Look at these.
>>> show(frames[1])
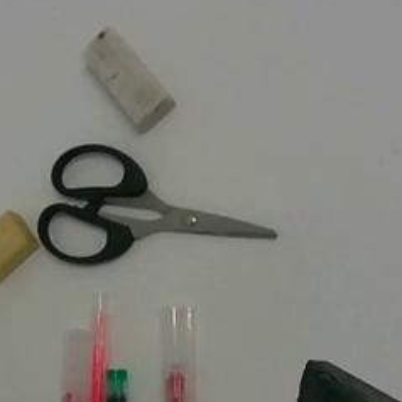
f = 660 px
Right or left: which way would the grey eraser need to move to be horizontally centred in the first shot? Right
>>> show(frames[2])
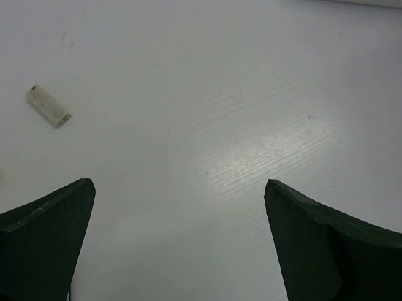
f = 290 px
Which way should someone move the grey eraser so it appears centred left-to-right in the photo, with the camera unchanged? Right
